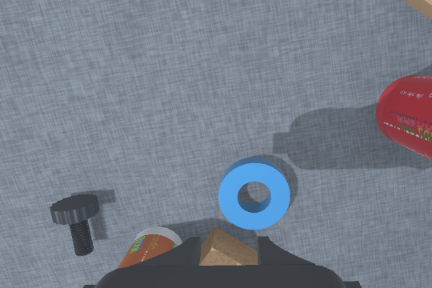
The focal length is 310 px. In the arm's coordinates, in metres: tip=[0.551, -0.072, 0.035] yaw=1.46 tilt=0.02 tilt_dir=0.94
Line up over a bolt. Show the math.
Bolt: pixel (77, 216)
Going straight down, the gripper lands at: (233, 175)
Error right in the image ≈ -0.135 m
Error up in the image ≈ -0.030 m
Image right, in the arm's axes = (cos(yaw), sin(yaw)) = (cos(1.46), sin(1.46)) = (0.111, 0.994)
Image up, in the arm's axes = (-sin(yaw), cos(yaw)) = (-0.994, 0.111)
Move = error right · image right + error up · image up = -0.135 · (0.111, 0.994) + (-0.030) · (-0.994, 0.111) = (0.015, -0.138) m
Target = tip + move = (0.551, -0.072) + (0.015, -0.138) = (0.566, -0.210) m
Distance to move = √(0.015² + (-0.138)²) = 0.139 m
Lined up already (within 0.02 m)? 0.139 ≥ 0.02, so no
